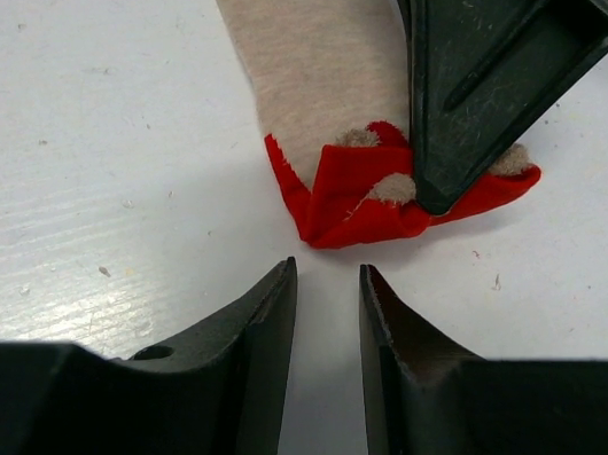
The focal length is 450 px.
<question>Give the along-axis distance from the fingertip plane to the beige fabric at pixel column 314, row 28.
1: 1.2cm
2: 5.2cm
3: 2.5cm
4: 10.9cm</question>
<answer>4</answer>
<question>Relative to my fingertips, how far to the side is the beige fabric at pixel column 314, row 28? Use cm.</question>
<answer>left 0.9cm</answer>
